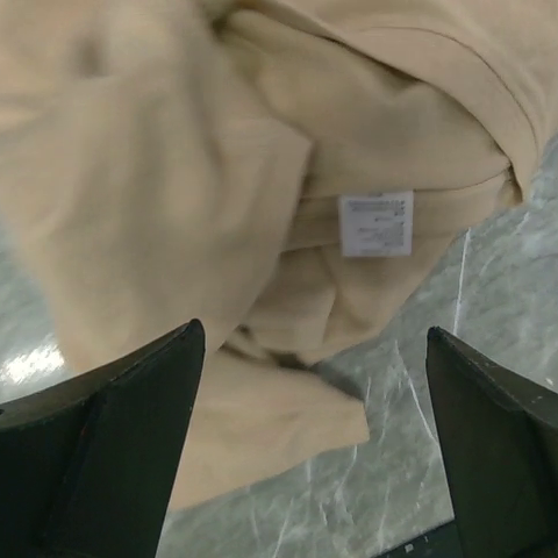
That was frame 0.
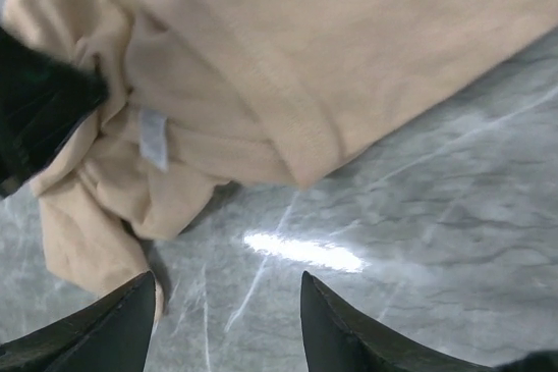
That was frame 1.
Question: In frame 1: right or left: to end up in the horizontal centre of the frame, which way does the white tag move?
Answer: Right.

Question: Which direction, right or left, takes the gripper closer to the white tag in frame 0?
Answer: Right.

